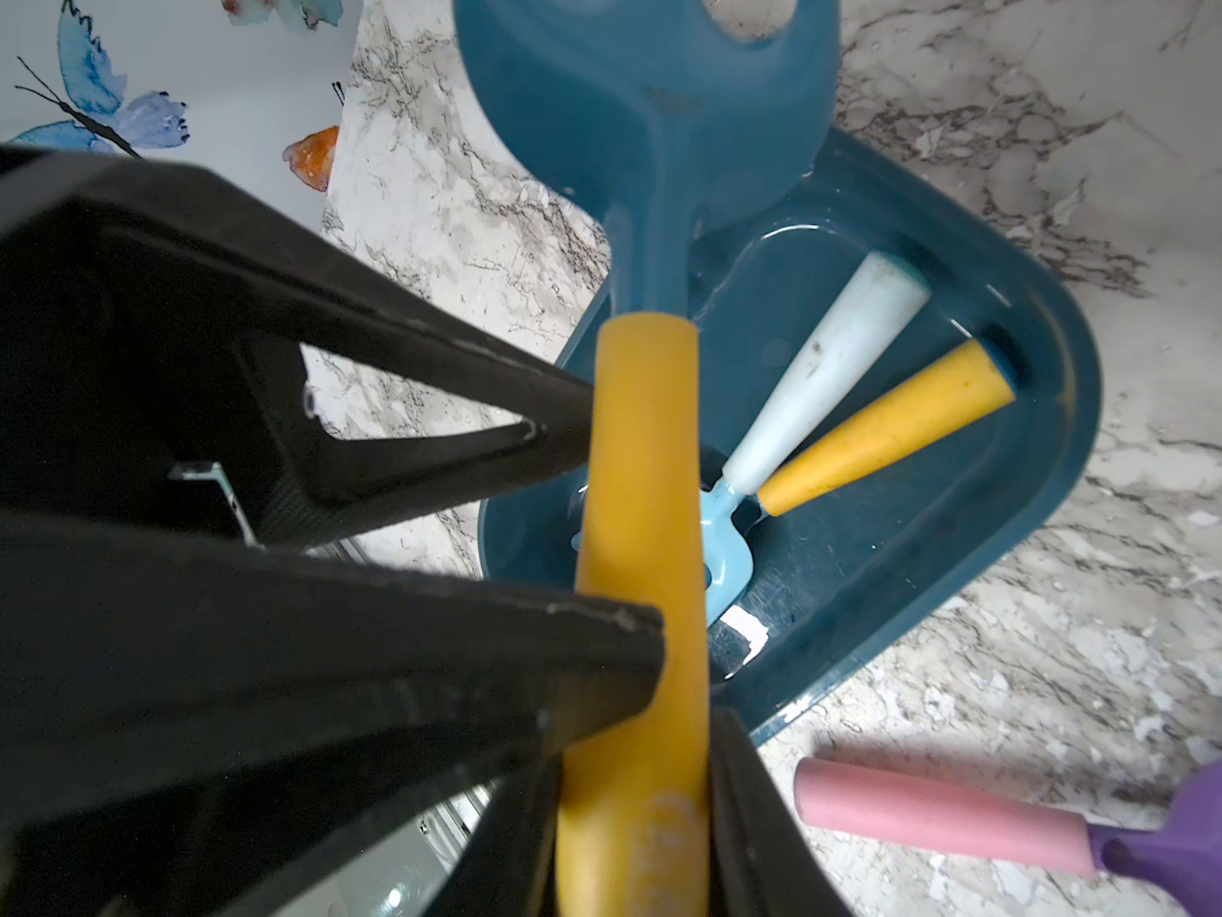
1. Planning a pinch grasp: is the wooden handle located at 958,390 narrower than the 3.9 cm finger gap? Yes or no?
yes
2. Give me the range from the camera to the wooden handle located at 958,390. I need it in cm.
18.1 cm
